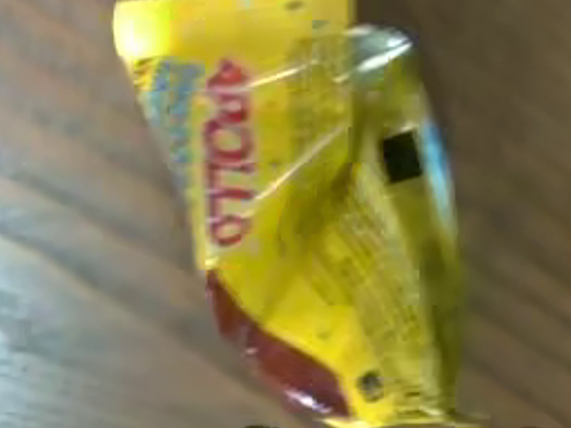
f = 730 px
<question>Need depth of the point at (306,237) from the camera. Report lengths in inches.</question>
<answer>about 5.4 inches</answer>
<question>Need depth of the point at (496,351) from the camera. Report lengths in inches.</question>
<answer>about 7.6 inches</answer>
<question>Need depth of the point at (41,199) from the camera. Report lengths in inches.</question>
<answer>about 6.2 inches</answer>
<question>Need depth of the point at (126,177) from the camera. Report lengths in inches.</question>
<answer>about 6.3 inches</answer>
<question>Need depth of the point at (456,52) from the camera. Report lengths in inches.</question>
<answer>about 6.8 inches</answer>
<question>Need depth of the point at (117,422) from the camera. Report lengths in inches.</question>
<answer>about 6.8 inches</answer>
